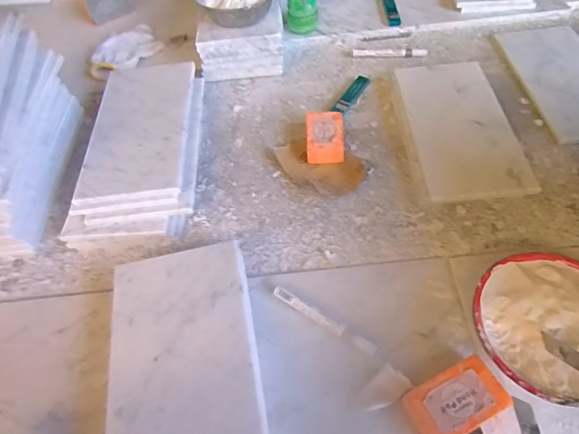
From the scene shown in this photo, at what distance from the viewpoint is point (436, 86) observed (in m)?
0.718

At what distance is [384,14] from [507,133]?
0.427 m

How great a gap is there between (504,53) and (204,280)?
0.712m

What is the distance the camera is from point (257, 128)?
0.746m

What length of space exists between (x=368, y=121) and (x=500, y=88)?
0.248m

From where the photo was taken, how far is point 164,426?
405 mm

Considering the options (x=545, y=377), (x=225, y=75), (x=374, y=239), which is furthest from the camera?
(x=225, y=75)

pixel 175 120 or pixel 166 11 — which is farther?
pixel 166 11

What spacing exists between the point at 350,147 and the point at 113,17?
2.324ft

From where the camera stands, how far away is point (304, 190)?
2.121ft

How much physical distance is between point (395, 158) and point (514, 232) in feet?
0.694

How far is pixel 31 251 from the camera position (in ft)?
2.084

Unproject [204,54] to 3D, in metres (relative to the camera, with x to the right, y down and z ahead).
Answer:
(-0.152, -0.293, 0.777)

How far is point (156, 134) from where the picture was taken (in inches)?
26.22

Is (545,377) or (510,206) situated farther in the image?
(510,206)

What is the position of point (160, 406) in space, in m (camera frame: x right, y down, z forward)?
(-0.128, 0.189, 0.417)

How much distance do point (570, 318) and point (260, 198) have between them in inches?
16.86

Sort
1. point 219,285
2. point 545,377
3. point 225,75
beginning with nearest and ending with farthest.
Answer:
point 545,377
point 219,285
point 225,75

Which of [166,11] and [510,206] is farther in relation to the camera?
[166,11]

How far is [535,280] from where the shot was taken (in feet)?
1.469

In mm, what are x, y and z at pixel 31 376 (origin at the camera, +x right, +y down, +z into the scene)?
(-302, 188, 502)

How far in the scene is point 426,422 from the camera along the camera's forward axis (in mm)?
396

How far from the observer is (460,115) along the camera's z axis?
651 mm
